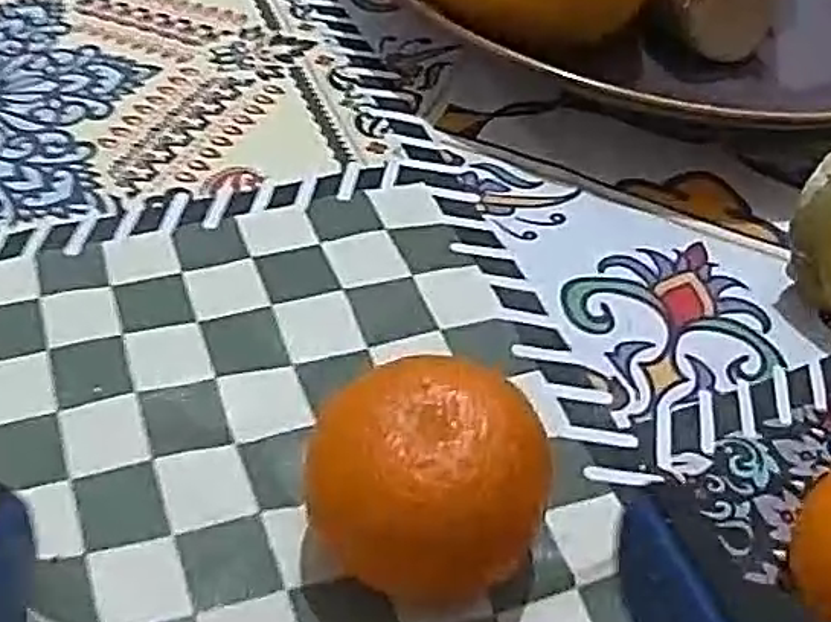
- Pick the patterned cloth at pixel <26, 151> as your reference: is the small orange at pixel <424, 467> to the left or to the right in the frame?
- Right.
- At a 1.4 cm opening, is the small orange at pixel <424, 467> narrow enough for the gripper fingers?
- No.
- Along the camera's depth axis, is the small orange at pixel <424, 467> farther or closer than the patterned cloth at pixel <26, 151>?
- Closer.
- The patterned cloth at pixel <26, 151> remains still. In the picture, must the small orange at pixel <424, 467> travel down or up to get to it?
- Up.
